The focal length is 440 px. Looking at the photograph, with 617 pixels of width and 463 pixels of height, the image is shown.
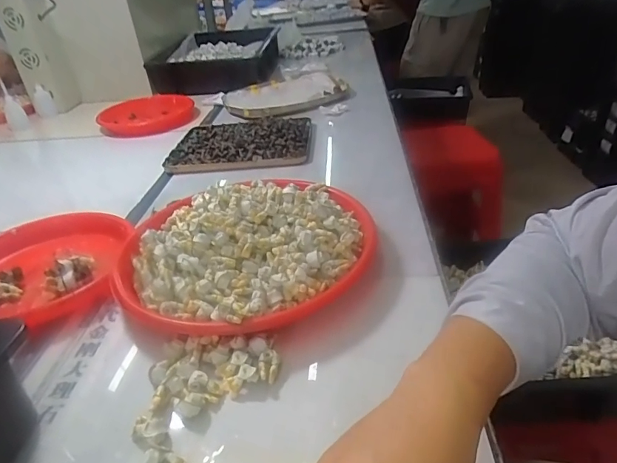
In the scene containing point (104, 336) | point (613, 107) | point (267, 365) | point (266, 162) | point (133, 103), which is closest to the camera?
point (267, 365)

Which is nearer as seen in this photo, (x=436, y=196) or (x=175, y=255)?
(x=175, y=255)

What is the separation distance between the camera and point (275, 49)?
1448 mm

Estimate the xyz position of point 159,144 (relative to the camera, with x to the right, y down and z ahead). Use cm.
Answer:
(-34.7, -20.2, 102.5)

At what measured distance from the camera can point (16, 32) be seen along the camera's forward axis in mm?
1064

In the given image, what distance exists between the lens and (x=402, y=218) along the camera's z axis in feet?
1.877

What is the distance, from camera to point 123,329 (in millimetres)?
445

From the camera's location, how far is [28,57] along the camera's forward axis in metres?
1.095

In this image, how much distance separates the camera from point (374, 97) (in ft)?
3.372

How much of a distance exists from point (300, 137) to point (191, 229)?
0.391 m

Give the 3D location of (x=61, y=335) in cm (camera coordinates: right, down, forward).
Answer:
(-25.3, 10.6, 45.1)

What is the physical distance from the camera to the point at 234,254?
476mm

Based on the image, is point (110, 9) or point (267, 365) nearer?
point (267, 365)

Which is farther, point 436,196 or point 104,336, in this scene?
point 436,196

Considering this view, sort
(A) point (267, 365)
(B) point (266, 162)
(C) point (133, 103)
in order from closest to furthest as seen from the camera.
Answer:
(A) point (267, 365) < (B) point (266, 162) < (C) point (133, 103)

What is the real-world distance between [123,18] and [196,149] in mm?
592

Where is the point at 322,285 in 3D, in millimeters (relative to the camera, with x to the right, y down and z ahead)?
(14, 53, 438)

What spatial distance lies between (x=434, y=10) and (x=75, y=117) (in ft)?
5.181

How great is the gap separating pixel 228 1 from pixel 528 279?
220.5cm

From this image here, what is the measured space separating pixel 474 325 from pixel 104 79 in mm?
1387

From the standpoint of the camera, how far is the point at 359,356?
39.1 centimetres

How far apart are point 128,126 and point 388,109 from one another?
61.9cm

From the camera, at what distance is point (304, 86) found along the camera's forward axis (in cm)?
115.6
